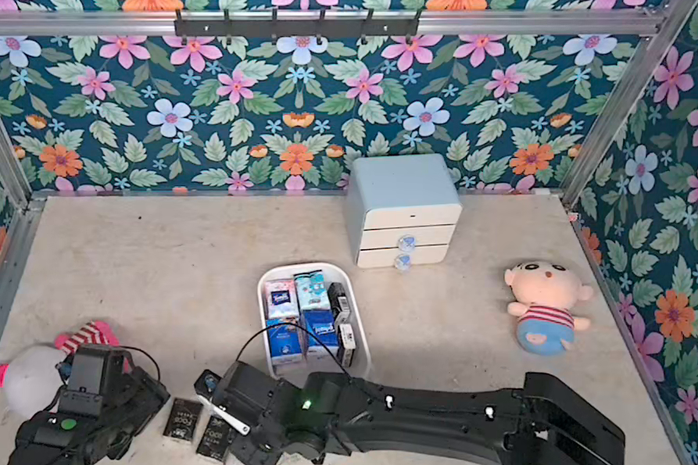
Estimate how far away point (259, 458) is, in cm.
74.1
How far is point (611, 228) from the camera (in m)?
1.129
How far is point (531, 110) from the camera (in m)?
1.105
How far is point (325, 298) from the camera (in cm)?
98.9
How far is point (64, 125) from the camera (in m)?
1.127
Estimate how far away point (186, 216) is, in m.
1.194
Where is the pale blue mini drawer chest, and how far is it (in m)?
(402, 213), 0.994 m
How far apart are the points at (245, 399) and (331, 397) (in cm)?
9.9
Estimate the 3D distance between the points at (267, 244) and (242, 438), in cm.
48.1
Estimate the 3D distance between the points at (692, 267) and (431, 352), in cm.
43.3
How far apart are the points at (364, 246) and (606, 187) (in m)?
0.526
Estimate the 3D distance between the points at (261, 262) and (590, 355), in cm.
60.6
